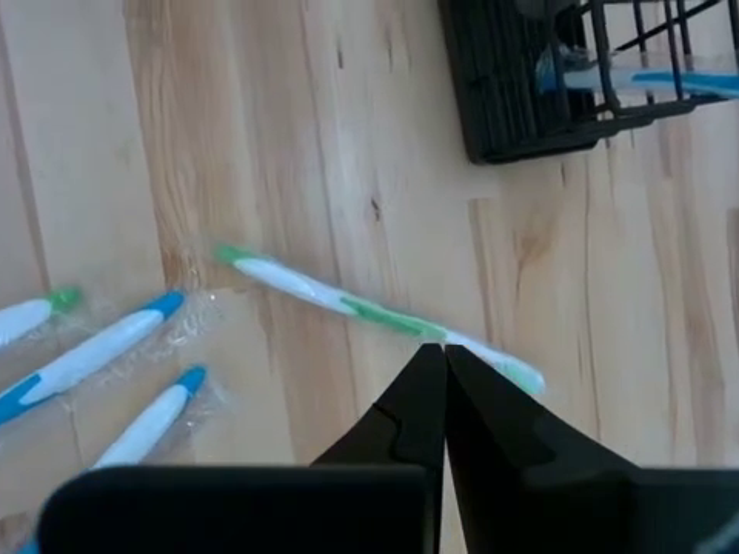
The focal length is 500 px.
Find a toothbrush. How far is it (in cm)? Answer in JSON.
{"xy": [253, 263], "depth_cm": 22.7}
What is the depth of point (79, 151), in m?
0.209
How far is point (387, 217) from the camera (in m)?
0.257
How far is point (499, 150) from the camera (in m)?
0.256
